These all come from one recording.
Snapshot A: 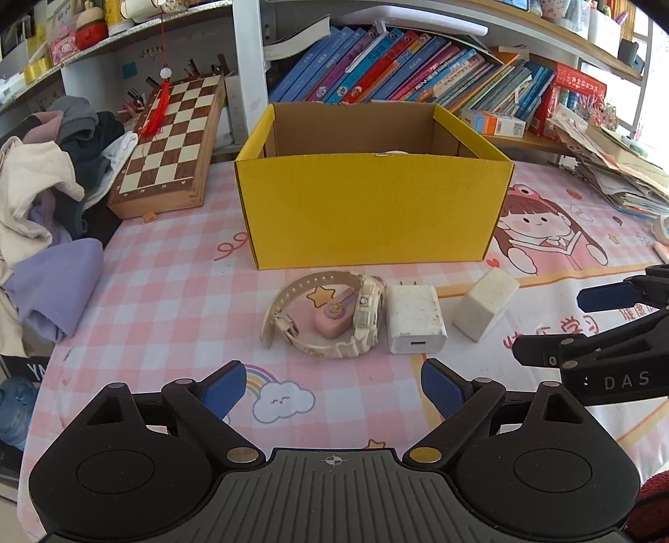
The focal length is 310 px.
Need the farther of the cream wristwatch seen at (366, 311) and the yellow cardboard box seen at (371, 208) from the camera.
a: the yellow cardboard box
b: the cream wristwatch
a
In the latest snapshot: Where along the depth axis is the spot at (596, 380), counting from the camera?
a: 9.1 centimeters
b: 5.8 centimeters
a
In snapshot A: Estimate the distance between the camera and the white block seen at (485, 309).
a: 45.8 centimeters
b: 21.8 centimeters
b
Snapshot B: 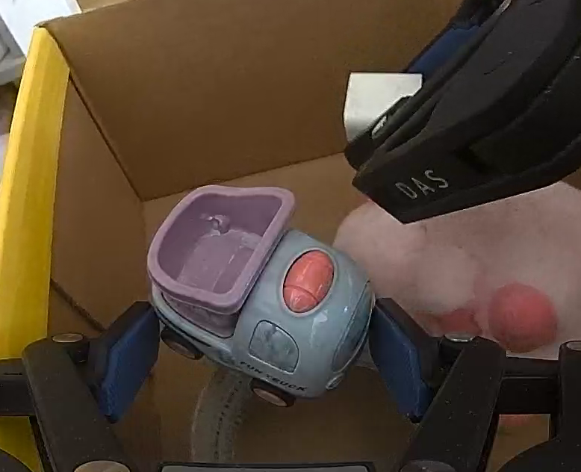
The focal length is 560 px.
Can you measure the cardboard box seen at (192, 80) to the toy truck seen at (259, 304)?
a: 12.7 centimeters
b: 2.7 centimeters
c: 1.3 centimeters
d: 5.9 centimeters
a
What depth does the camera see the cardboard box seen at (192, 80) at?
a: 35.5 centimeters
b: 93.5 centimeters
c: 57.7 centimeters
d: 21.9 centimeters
d
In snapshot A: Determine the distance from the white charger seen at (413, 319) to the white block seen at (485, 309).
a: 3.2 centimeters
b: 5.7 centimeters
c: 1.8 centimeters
b
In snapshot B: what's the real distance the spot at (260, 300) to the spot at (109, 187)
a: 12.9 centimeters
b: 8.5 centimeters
a
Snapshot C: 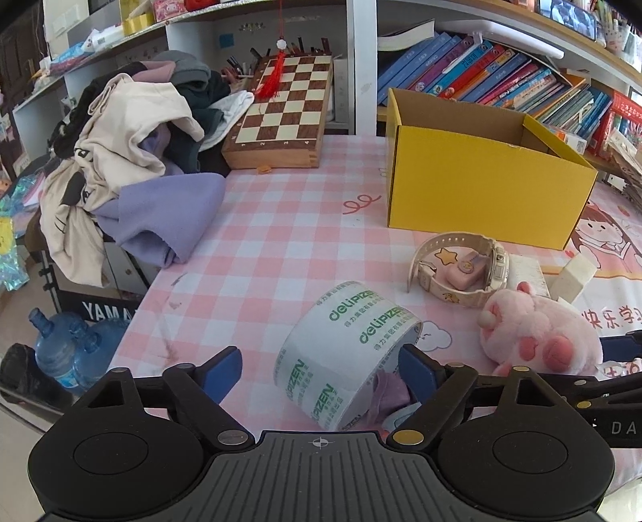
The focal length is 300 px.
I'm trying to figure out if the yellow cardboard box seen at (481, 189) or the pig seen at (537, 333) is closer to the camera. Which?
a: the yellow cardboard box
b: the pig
b
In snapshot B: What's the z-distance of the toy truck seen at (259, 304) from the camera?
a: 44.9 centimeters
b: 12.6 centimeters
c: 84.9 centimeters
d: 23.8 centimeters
b
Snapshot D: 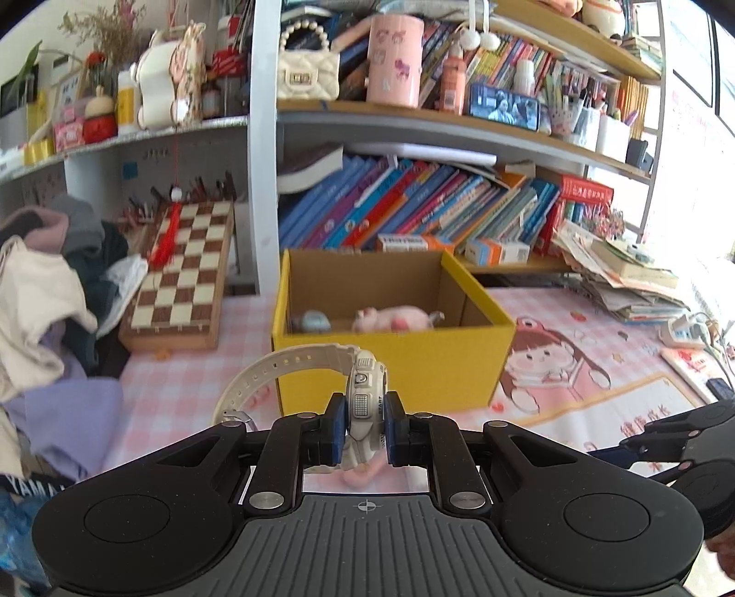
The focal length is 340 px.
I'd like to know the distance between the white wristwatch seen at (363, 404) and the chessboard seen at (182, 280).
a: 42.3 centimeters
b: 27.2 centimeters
a
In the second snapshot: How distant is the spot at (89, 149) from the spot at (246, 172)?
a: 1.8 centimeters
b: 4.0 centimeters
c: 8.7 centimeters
c
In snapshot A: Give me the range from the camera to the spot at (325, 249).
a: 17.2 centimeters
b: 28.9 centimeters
b
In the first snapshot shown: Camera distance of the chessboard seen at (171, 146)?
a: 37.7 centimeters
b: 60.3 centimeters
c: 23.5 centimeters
a
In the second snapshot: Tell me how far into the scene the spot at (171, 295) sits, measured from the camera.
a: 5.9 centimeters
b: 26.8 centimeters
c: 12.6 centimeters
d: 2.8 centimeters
c
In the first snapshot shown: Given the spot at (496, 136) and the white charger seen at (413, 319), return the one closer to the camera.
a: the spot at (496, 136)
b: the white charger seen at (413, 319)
b
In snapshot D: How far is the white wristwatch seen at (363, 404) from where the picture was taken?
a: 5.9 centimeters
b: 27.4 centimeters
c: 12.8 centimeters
c
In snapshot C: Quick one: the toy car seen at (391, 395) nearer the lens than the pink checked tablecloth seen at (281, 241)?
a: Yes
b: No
a
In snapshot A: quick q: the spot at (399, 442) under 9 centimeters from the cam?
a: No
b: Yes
a
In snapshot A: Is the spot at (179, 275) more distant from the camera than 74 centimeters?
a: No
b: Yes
a
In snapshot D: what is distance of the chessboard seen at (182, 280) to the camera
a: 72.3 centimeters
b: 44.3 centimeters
b
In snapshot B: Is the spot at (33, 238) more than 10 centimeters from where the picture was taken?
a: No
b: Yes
b
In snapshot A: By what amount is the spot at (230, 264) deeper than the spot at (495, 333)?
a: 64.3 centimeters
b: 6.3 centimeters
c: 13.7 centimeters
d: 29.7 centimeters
b
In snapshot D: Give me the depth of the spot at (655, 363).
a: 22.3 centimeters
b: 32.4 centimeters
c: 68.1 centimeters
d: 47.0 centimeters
d
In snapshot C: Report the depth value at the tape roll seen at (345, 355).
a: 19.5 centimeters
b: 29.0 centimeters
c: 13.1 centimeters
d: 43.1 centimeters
c
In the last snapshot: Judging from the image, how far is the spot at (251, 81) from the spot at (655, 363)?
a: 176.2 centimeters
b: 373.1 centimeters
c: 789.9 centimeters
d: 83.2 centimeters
d
